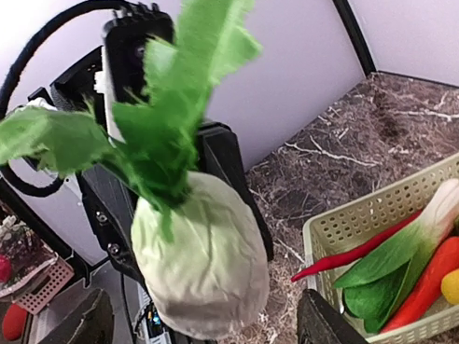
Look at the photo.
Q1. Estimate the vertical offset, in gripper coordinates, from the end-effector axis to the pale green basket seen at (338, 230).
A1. down by 219 millimeters

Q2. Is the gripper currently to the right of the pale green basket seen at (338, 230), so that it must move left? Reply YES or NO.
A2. NO

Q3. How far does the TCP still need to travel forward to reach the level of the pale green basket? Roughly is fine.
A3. about 281 millimeters

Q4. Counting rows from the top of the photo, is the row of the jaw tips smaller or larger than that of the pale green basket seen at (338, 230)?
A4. larger

